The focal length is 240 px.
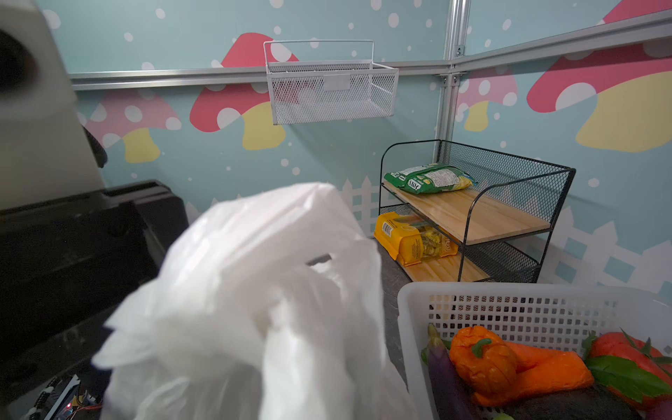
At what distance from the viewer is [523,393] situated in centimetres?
28.8

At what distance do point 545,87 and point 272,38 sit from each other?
56.8cm

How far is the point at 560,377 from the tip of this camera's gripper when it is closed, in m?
0.37

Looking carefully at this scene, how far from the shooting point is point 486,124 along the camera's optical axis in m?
0.58

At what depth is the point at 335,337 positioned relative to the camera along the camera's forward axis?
0.06 metres

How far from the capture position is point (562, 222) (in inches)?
17.88

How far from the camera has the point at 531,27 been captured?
46.2 centimetres

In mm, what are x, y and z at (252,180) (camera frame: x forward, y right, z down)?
(619, -204, -50)

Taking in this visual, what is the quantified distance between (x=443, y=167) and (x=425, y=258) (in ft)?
0.65

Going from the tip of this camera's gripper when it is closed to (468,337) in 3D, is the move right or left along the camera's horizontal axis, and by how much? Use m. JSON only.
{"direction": "right", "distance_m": 0.181}

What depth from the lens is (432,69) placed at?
614 mm

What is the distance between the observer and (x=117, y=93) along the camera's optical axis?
49.1cm

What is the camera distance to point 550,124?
45.5 cm

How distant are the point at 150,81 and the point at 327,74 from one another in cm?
37.0

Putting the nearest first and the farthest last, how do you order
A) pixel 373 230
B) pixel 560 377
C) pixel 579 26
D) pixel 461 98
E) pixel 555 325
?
pixel 560 377 < pixel 555 325 < pixel 579 26 < pixel 461 98 < pixel 373 230

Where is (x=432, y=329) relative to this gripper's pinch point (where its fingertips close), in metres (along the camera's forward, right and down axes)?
(0.253, 0.152, 0.128)

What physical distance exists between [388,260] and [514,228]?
27.9cm

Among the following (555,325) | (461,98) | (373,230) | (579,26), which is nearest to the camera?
(555,325)

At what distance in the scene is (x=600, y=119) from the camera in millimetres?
386

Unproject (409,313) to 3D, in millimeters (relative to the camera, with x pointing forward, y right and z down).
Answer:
(317, 107, 142)

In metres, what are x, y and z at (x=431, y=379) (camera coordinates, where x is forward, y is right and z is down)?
(0.295, 0.126, 0.210)

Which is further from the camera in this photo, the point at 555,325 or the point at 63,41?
the point at 63,41

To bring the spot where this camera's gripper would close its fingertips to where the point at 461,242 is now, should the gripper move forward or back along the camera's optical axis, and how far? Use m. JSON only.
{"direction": "forward", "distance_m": 0.260}

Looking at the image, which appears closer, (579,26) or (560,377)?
(560,377)

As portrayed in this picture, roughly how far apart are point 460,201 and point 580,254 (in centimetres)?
22.8

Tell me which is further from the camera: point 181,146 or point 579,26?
point 181,146

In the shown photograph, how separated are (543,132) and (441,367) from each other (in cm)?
46.4
